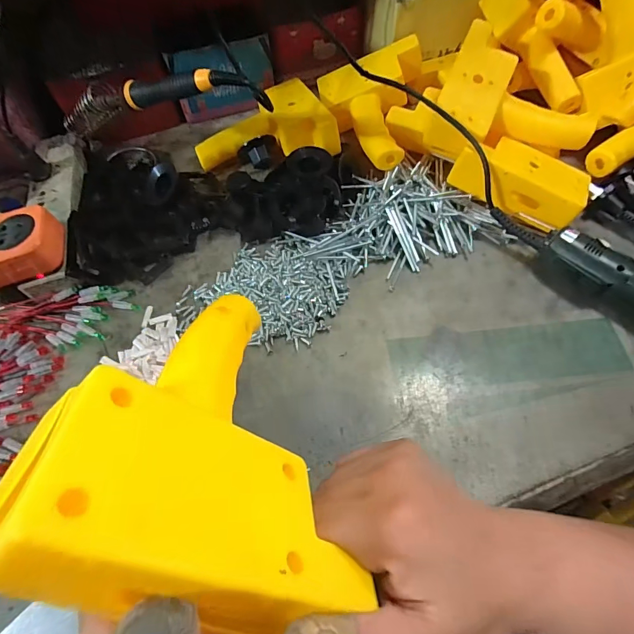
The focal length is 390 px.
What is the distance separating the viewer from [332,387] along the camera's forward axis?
33.9 centimetres

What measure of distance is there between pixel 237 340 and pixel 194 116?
430mm

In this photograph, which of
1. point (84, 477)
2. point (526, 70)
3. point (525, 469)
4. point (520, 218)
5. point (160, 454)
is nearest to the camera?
point (84, 477)

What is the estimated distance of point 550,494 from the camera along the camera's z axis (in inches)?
11.67

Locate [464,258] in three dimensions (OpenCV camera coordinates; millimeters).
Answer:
(152, -61, 402)

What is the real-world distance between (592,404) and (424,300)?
0.162 metres

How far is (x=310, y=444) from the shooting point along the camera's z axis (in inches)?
12.39

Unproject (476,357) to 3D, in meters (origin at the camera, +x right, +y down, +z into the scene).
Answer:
(0.142, 0.036, 0.347)

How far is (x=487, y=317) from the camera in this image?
36.7 centimetres

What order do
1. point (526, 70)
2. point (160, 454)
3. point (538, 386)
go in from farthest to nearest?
point (526, 70), point (538, 386), point (160, 454)

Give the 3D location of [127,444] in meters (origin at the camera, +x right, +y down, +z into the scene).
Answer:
(-0.060, 0.041, 0.124)

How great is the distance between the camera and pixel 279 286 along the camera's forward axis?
376 millimetres

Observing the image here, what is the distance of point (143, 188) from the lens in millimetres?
442

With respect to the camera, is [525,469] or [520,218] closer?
[525,469]

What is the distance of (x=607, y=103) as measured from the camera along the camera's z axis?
416 millimetres

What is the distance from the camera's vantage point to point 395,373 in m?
0.342

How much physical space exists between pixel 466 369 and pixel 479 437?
5.8 centimetres

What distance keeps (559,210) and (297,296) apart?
263mm

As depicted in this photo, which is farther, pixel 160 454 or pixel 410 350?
pixel 410 350

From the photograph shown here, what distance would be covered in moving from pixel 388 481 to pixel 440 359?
0.644 feet

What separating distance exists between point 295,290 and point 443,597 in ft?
0.885

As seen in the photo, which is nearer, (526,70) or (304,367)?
(304,367)

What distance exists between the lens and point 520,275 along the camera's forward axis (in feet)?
1.282
